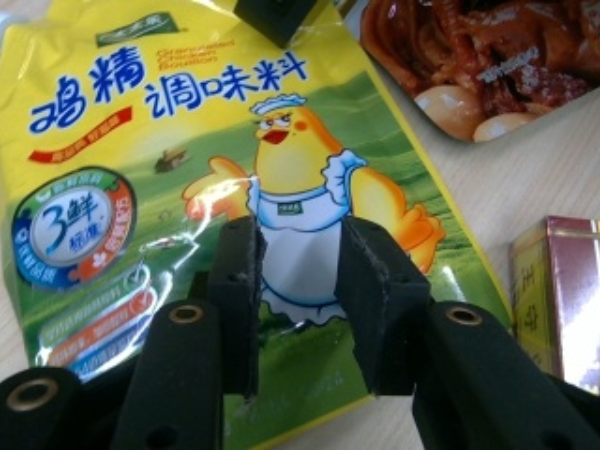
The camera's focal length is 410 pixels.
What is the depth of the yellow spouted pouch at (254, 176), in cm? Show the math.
Real size: about 13.5 cm
Edges: (14, 303), (392, 104)
Size in the image = sqrt((392 - 14)^2 + (303 - 104)^2) = 427 px
Distance from the camera = focal length * real size / size in the image = 410 * 13.5 / 427 = 13.0 cm
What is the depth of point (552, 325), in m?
0.099
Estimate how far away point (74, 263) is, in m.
0.118
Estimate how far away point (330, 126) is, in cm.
13.1
